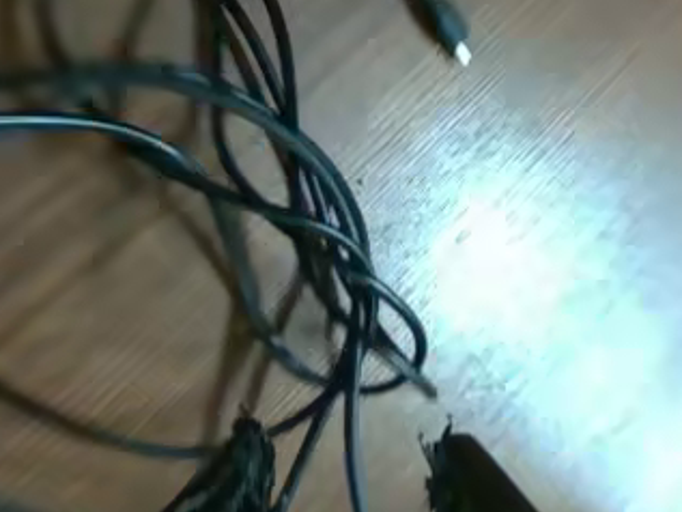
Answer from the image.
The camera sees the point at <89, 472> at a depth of 19.5 cm.
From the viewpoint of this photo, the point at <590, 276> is 27.2 cm away.
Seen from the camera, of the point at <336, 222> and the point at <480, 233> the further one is the point at <480, 233>.
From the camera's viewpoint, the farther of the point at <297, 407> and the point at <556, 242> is the point at <556, 242>.
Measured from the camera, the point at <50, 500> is 19.2 cm away.
